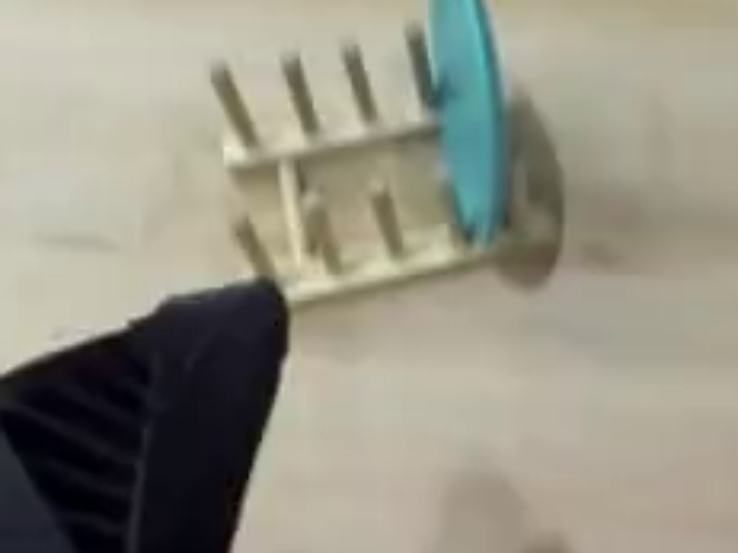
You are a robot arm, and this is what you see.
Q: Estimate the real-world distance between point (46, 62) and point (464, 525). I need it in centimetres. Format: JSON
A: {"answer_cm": 29}
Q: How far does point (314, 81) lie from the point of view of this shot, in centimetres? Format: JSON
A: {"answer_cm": 53}
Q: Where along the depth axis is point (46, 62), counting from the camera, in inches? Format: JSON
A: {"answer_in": 22}
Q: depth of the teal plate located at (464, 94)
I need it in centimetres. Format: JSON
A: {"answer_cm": 42}
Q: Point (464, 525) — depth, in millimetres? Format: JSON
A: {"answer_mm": 434}
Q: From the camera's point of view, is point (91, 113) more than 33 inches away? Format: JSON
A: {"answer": false}
